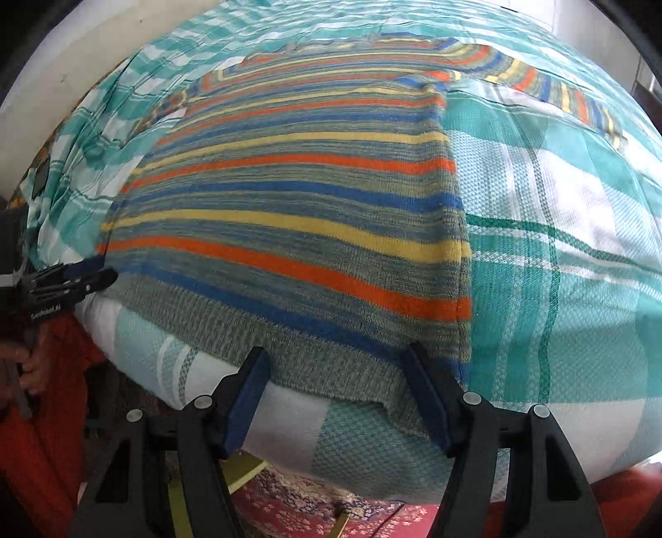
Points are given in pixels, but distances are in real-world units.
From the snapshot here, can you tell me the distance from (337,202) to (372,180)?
2.5 centimetres

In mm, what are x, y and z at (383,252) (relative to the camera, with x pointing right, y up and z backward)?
(23, 15, -120)

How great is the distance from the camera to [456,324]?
0.327 feet

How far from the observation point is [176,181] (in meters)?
0.191

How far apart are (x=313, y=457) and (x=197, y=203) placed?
18.2 centimetres

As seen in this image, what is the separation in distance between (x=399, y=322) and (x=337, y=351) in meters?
0.030

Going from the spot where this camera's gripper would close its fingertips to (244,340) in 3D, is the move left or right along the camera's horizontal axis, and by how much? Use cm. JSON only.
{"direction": "left", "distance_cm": 4.5}

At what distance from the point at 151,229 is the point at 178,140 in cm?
15.1

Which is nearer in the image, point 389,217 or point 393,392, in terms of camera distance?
point 393,392

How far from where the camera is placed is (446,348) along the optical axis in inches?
3.88

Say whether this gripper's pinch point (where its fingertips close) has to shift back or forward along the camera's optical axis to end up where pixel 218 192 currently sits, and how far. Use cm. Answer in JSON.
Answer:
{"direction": "forward", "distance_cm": 3.6}

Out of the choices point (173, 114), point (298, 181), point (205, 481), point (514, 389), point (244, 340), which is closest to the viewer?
point (205, 481)

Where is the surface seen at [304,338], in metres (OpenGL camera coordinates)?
(-0.013, -0.024, -0.113)

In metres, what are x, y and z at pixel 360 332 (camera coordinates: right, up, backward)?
(0.011, -0.021, -0.110)

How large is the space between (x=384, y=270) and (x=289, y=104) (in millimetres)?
200

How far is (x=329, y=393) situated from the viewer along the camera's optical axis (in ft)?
0.331

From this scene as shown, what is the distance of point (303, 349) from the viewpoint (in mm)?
111

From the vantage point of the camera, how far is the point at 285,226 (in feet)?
0.452

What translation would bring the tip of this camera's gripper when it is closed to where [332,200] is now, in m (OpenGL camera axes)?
(-0.002, 0.083, -0.008)

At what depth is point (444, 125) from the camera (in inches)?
5.83

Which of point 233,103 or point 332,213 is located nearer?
point 332,213

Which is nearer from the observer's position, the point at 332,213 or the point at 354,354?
the point at 354,354

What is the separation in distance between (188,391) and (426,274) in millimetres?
134

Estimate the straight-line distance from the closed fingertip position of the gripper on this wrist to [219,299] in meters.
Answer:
0.070

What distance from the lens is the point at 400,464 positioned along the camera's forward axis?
0.082m

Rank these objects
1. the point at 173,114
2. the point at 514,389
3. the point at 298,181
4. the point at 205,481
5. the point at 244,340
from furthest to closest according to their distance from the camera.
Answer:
the point at 173,114, the point at 298,181, the point at 244,340, the point at 514,389, the point at 205,481

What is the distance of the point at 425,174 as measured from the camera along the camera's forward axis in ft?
0.424
